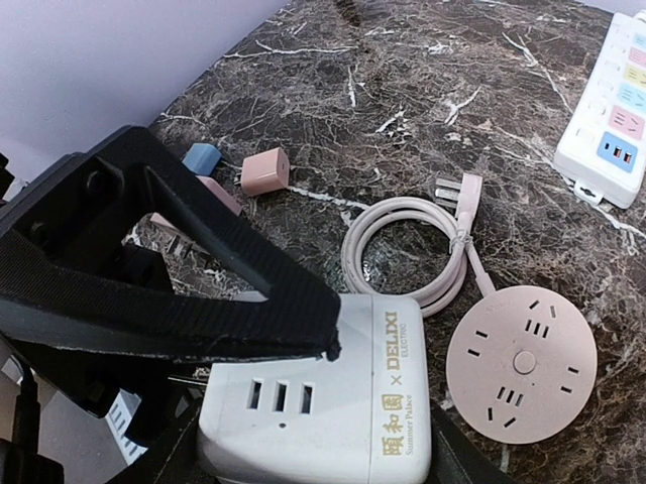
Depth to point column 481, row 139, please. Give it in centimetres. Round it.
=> 29
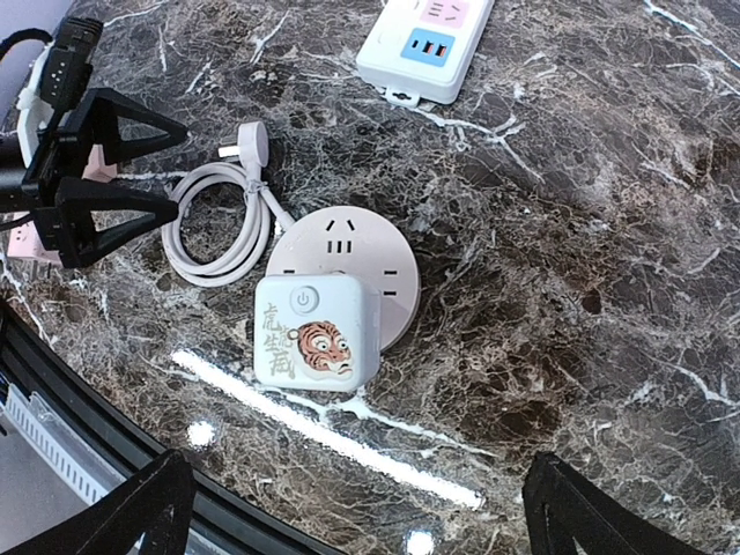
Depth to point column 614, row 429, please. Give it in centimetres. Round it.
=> 23
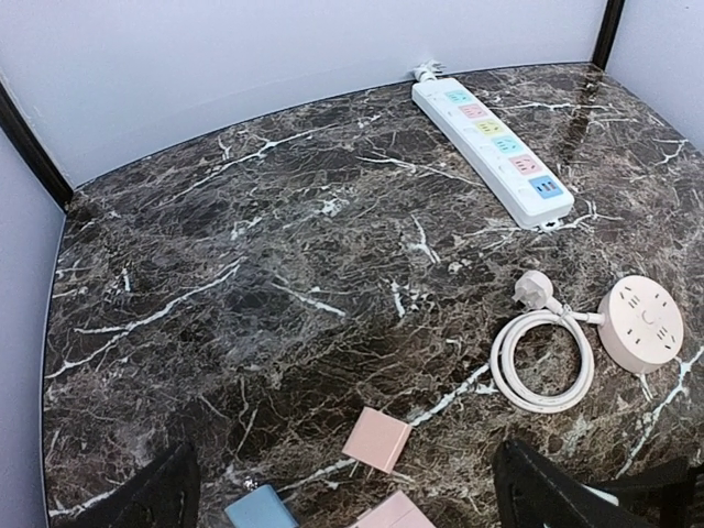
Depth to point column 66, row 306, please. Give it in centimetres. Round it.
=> 40
